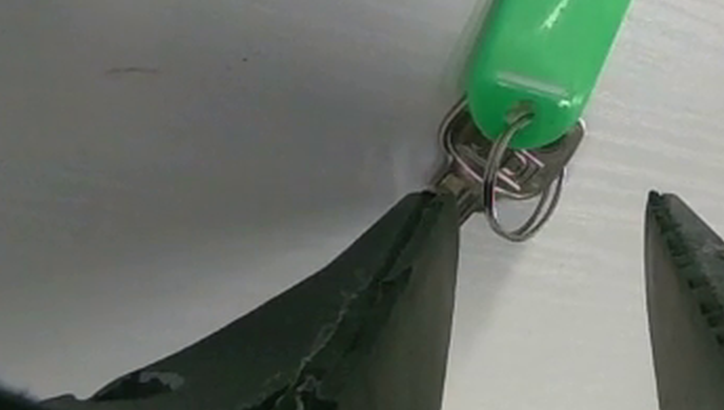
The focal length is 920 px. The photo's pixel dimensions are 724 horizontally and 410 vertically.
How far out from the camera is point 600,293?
195mm

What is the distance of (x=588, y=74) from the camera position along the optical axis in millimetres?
152

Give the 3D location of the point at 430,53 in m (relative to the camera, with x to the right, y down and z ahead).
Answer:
(0.011, -0.024, 0.146)

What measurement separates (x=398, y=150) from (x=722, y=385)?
0.283 feet

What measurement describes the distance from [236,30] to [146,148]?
2.2 centimetres

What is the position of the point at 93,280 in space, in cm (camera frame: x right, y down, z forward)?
(-3.9, 1.1, 15.0)

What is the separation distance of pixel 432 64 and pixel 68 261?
0.201ft

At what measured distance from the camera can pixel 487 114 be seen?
152mm

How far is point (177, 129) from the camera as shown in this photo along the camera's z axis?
0.458 feet

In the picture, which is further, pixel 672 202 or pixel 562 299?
pixel 562 299

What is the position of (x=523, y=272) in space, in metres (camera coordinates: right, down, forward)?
(0.032, 0.013, 0.182)

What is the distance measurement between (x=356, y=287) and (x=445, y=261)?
32 millimetres

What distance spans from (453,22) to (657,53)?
0.044 metres

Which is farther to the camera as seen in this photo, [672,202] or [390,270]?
[672,202]

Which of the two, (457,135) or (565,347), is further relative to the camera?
(565,347)

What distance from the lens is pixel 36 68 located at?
0.128 metres

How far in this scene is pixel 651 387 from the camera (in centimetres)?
22.2

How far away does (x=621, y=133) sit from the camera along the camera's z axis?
17.0 cm

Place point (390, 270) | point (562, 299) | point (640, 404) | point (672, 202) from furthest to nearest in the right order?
point (640, 404)
point (562, 299)
point (672, 202)
point (390, 270)

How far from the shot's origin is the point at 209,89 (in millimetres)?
138

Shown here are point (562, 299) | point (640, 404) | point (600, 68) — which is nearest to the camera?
point (600, 68)

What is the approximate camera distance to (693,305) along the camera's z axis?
0.302 ft
